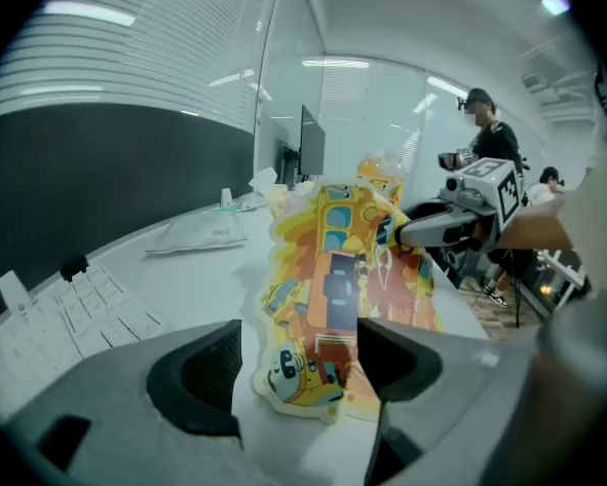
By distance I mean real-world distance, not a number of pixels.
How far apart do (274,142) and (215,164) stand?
0.527 metres

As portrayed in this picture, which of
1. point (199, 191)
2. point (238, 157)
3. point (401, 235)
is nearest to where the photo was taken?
point (401, 235)

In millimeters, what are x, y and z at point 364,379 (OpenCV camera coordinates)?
(45, 101, 88)

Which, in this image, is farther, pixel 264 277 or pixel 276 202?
pixel 276 202

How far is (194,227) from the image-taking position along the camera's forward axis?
267mm

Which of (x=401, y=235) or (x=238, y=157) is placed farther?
(x=238, y=157)

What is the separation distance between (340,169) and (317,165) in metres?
0.754

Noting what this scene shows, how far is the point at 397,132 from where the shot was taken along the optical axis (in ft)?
4.562

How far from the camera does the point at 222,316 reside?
0.128m

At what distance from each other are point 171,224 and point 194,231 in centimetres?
9.3

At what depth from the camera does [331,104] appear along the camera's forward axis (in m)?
1.432

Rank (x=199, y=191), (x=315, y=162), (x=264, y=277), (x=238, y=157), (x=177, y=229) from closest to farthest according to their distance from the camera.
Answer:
(x=264, y=277)
(x=177, y=229)
(x=199, y=191)
(x=238, y=157)
(x=315, y=162)

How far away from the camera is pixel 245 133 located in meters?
0.470

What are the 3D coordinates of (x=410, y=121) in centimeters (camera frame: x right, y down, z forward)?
(121.9, -139.3, 130.0)

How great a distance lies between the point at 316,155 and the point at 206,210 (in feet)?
3.011

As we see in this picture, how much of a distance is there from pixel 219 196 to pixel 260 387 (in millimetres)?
502

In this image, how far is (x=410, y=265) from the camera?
0.515ft

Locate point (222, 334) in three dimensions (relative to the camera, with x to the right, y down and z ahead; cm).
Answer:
(-3.8, 4.3, 6.1)

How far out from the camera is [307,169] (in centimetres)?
88.2

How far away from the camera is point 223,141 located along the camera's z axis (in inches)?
15.23

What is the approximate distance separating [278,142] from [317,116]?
113.1 cm

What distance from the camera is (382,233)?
15.6 cm

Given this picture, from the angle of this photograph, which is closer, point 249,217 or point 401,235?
point 401,235
